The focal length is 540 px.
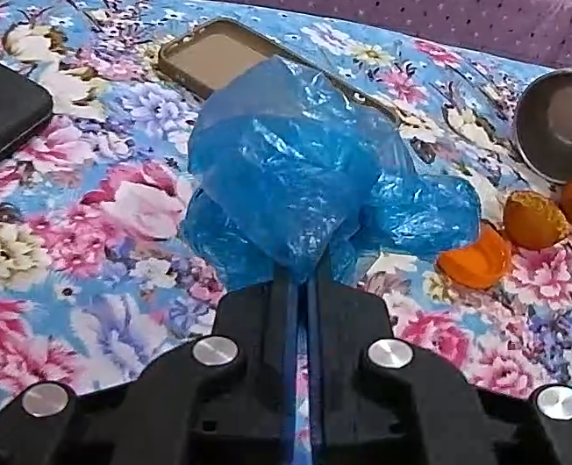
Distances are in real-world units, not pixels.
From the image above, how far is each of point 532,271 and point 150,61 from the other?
0.26 meters

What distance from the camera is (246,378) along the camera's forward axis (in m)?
0.08

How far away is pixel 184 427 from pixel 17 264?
16.3 centimetres

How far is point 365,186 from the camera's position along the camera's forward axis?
0.433 feet

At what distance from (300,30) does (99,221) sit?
234mm

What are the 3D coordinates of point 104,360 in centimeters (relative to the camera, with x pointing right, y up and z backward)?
(-6.6, -4.9, -18.9)

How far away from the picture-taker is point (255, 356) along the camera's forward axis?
8.9 cm

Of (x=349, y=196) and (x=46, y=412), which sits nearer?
(x=46, y=412)

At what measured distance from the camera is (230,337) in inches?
3.71

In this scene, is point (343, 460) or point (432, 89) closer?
point (343, 460)

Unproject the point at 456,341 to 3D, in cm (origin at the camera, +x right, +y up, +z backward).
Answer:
(7.4, -5.1, -23.1)

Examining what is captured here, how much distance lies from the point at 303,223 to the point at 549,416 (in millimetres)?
66

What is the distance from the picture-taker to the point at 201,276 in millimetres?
228

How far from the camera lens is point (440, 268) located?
0.862 ft

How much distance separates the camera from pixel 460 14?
96.3 cm

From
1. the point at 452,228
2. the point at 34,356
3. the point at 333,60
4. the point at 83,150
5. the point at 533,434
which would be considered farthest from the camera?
the point at 333,60

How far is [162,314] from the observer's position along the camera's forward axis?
0.691 ft

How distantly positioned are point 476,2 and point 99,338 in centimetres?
100.2

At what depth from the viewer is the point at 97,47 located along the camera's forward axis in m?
0.32

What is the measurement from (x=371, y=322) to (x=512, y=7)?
107.7cm

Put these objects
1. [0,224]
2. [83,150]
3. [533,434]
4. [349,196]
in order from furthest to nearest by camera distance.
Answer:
[83,150] > [0,224] > [349,196] > [533,434]

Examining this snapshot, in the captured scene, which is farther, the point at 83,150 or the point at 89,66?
the point at 89,66

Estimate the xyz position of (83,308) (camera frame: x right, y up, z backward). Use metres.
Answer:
(-0.077, -0.032, -0.200)
